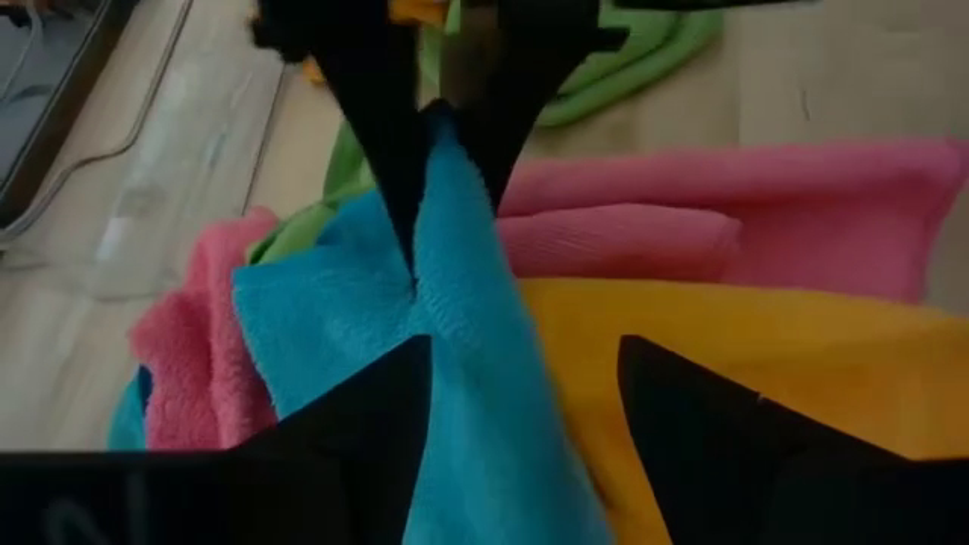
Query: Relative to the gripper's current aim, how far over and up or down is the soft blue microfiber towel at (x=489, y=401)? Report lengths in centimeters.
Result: Move the gripper 1.0 cm to the left and 0.7 cm down.
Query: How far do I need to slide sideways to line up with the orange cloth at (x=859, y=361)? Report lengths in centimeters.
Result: 10.8 cm to the right or so.
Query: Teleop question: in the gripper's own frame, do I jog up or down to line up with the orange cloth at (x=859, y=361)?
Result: For pointing at the orange cloth at (x=859, y=361), the required vertical shift in the end effector's frame is down.
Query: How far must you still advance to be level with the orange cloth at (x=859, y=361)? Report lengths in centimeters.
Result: Still 4.1 cm.
